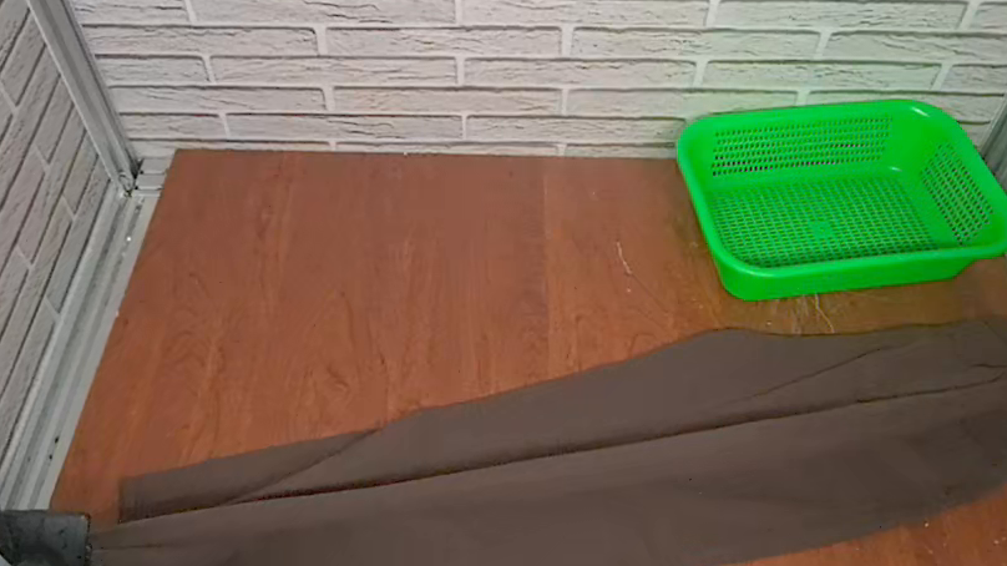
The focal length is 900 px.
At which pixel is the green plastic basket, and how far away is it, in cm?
(785, 200), 121.6 cm
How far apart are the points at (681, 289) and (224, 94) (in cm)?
64.7
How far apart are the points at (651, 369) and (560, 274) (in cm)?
16.9
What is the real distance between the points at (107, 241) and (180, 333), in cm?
24.8
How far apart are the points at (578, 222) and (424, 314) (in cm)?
25.0
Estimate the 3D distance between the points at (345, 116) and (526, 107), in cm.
24.5
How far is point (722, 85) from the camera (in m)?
1.204
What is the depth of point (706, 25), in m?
1.119
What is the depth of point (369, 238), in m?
1.169
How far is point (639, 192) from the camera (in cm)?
122.9
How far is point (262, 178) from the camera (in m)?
1.242
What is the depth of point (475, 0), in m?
1.087
